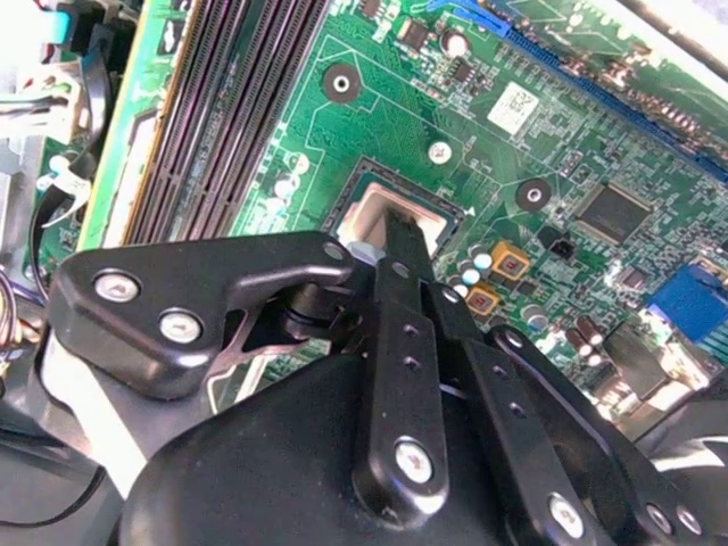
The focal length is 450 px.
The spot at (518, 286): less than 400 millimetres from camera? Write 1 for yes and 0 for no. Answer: 1
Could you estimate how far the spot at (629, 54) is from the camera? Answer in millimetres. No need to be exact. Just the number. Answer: 79
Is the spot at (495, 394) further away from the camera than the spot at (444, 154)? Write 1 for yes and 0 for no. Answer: 0
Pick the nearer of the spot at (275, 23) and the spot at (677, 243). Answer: spot at (275, 23)
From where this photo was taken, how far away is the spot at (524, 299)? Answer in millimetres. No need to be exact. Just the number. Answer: 178
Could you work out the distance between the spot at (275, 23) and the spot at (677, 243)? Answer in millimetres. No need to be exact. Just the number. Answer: 158
